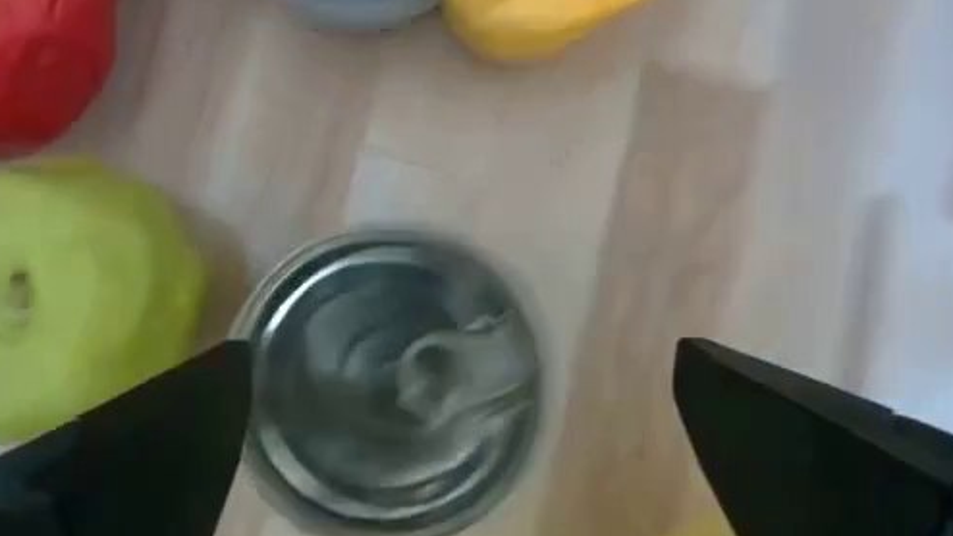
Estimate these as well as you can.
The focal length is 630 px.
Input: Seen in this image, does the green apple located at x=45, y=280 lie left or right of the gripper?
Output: left
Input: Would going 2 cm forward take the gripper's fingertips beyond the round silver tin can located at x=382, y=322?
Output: no
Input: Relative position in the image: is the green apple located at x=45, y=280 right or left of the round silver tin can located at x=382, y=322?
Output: left
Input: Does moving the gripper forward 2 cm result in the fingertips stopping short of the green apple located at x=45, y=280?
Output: yes
